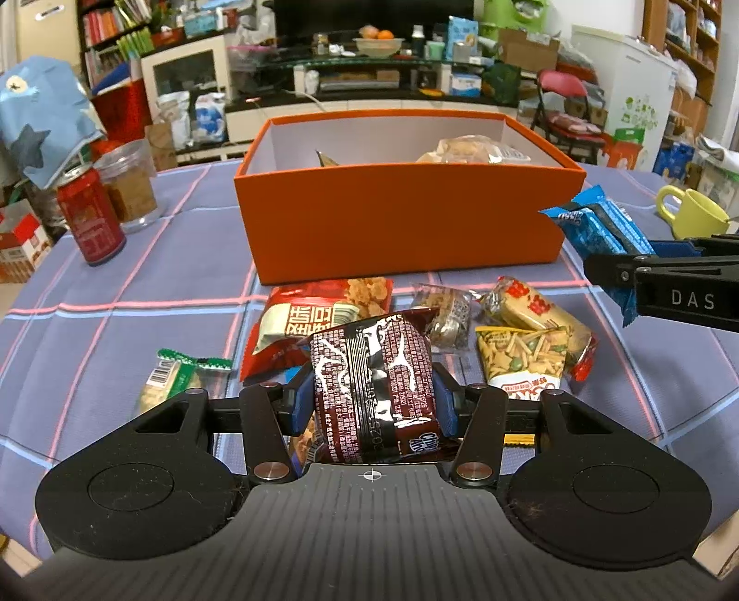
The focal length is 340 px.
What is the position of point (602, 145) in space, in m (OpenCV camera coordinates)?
(1.020, -0.655, 1.218)

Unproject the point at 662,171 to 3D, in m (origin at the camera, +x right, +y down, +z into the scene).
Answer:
(1.887, -0.788, 1.601)

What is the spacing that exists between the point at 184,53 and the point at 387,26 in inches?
39.81

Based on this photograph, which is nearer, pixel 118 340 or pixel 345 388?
pixel 345 388

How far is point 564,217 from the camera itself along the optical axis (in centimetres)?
18.7

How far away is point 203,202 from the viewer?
1.346ft

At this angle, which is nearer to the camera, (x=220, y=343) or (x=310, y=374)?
(x=310, y=374)

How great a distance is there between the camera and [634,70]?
119.1 centimetres

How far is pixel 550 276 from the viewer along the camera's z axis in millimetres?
303

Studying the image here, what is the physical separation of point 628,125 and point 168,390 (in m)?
2.215

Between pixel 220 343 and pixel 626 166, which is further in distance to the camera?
pixel 626 166

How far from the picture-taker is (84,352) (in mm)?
227

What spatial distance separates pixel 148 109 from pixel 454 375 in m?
1.945

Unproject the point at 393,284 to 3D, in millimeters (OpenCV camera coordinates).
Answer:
(13, -5, 291)

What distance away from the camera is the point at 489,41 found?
1444 millimetres

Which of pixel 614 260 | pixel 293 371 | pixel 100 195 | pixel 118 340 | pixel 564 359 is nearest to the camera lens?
pixel 614 260

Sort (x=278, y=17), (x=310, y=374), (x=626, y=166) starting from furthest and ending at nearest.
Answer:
(x=626, y=166)
(x=278, y=17)
(x=310, y=374)

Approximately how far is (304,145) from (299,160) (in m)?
0.020

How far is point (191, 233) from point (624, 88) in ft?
6.853

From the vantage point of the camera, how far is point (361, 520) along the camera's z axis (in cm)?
5.0

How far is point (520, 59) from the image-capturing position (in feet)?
4.384

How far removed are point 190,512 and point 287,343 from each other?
0.558 ft

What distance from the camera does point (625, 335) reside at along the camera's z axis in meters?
0.247
